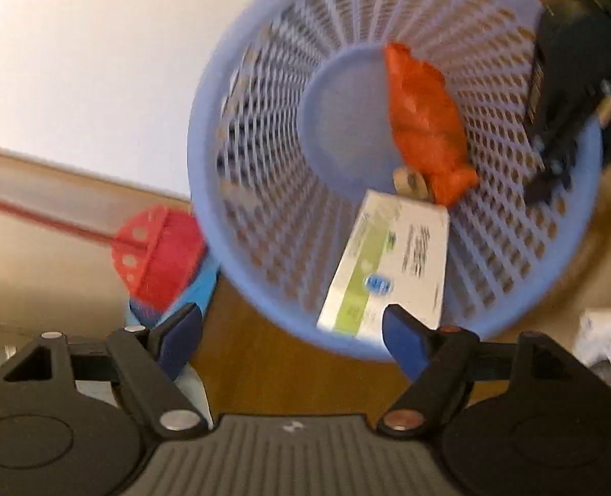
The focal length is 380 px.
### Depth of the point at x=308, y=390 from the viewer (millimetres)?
421 millimetres

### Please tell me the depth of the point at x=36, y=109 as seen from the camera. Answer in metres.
0.323 metres

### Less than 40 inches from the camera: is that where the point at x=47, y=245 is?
yep

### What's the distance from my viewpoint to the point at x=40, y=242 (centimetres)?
59.5 centimetres

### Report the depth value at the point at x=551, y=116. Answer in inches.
6.1 inches

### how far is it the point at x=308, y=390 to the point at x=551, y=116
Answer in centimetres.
37.3 centimetres

